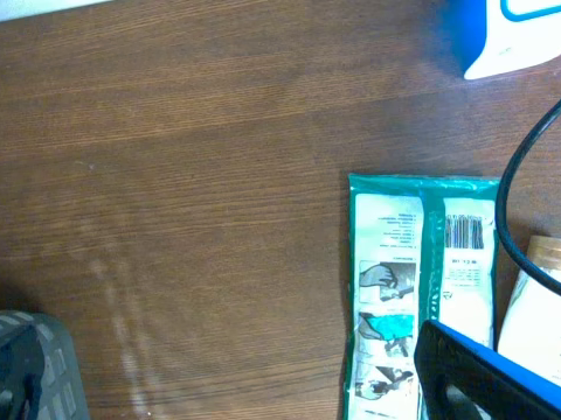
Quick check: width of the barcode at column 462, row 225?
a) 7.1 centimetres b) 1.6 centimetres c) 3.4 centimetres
c
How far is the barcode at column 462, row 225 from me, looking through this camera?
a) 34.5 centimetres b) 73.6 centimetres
a
